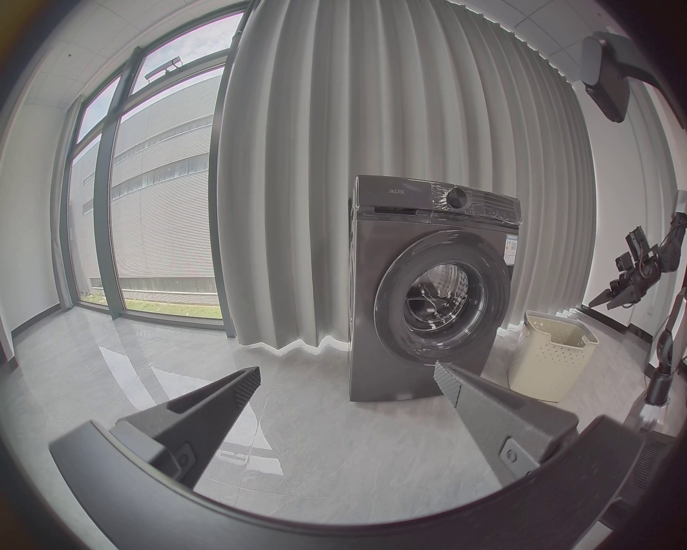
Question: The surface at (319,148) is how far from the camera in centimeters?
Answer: 77.8 cm

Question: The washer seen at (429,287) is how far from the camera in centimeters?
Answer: 62.0 cm

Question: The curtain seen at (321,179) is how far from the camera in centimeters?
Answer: 83.3 cm

